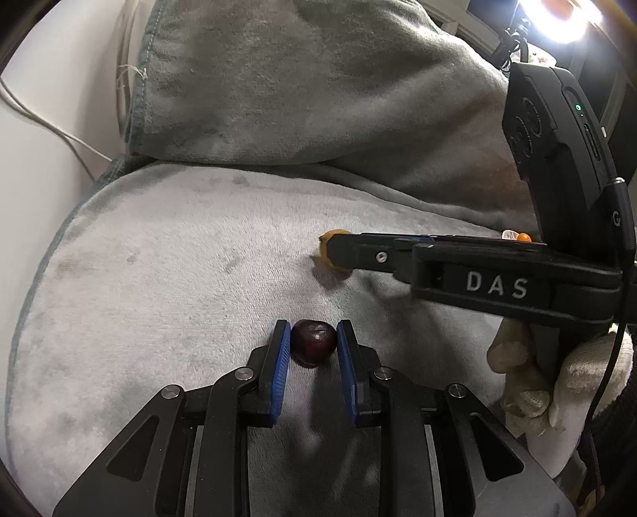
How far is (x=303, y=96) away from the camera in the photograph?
0.556 feet

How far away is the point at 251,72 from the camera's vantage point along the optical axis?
0.152 meters

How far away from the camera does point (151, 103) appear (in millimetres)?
128

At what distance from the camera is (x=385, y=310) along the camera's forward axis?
0.511 feet

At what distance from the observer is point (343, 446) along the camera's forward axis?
0.311 feet

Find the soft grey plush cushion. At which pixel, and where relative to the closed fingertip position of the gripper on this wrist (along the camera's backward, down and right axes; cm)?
(159, 259), offset (-0.2, -3.8, -9.6)

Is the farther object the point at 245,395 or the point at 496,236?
the point at 496,236

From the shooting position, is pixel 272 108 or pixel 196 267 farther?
pixel 272 108

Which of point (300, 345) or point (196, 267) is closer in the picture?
point (300, 345)

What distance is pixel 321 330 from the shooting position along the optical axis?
11.9 cm

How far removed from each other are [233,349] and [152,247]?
88mm

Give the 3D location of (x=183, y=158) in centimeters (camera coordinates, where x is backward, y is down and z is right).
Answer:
(-19.0, -9.9, -12.1)

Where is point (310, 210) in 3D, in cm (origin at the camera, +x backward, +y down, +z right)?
(-19.9, -4.5, -0.2)

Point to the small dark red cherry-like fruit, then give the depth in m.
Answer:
(313, 343), 0.115 m

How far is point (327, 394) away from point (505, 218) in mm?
390

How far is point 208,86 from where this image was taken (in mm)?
151

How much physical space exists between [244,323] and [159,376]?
5.5 centimetres

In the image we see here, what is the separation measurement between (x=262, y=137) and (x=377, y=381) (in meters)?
0.204

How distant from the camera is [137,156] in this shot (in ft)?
0.532
